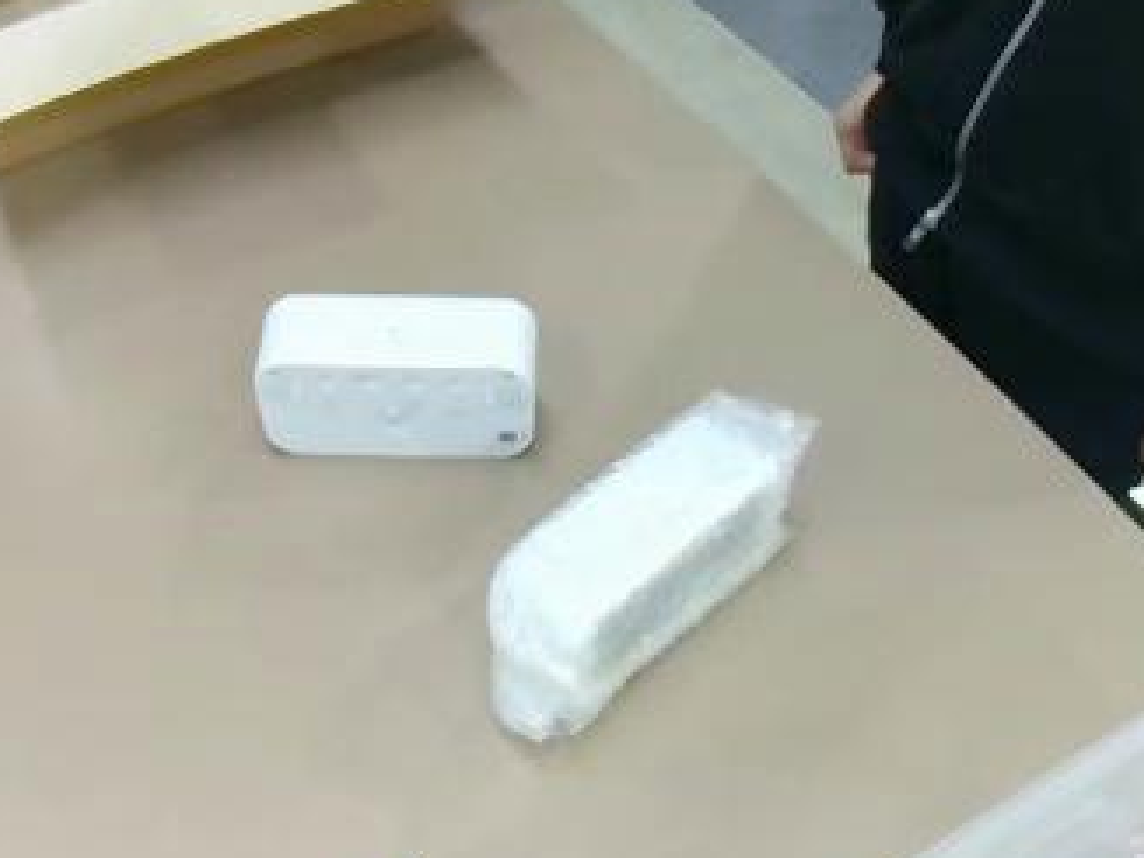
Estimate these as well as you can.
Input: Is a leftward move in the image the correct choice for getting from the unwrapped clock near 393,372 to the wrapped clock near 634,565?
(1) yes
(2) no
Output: (2) no
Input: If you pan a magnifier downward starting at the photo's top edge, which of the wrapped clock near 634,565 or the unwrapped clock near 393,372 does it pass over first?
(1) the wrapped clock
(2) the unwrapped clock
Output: (2) the unwrapped clock
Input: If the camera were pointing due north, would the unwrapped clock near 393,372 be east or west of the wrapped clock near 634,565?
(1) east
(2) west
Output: (2) west
